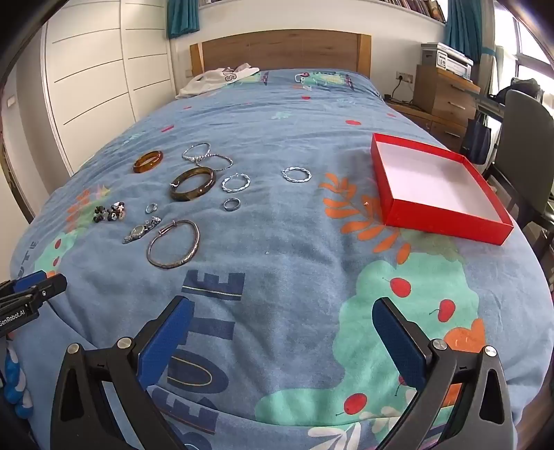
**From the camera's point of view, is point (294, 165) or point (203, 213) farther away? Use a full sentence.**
Comparing how far point (203, 213) and point (294, 165) are from the camera, the farther is point (294, 165).

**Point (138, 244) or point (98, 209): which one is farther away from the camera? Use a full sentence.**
Checking point (138, 244) against point (98, 209), the farther from the camera turns out to be point (98, 209).

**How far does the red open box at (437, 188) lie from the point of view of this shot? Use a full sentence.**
Seen from the camera, the red open box at (437, 188) lies at a depth of 27.3 centimetres.

